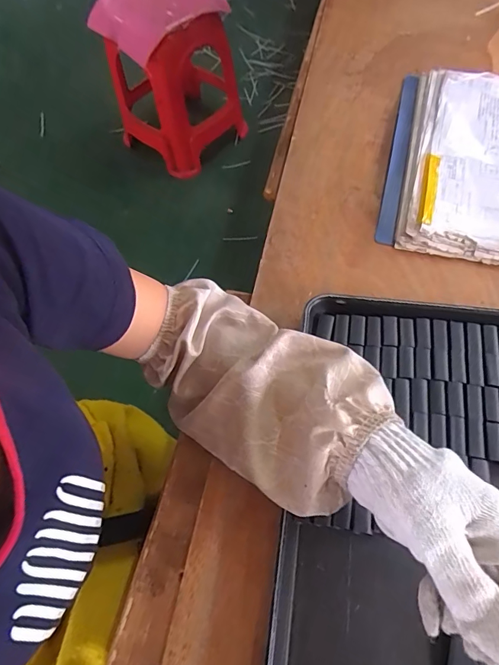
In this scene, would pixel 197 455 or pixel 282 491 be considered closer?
pixel 282 491

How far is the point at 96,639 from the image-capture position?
36.9 centimetres

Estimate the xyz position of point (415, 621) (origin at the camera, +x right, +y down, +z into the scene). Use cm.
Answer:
(12.1, 21.0, 30.1)

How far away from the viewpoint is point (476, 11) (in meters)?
0.690

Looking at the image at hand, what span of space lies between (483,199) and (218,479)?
0.413 meters

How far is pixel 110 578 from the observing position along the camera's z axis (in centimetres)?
39.2

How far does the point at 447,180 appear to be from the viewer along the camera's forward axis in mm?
487

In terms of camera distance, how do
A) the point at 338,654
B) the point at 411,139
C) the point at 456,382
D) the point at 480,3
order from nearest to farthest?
the point at 338,654, the point at 456,382, the point at 411,139, the point at 480,3

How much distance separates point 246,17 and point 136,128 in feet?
3.641

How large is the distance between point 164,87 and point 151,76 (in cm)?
4.5

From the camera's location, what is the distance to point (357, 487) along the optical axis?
268mm

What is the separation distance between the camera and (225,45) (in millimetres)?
1399

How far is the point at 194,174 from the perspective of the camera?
1.620m

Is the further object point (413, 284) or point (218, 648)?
point (413, 284)

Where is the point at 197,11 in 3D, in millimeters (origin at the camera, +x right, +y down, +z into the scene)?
(-154, -961, 1312)

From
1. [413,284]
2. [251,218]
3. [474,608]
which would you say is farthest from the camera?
[251,218]

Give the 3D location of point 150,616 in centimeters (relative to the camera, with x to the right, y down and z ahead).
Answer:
(-7.7, 22.2, 33.2)

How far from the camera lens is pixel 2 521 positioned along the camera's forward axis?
278 mm

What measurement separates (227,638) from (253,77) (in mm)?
2041

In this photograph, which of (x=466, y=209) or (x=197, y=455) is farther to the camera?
(x=466, y=209)

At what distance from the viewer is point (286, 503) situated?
29.8cm

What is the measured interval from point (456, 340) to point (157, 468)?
35.8 cm

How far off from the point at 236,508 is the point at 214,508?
0.018 metres
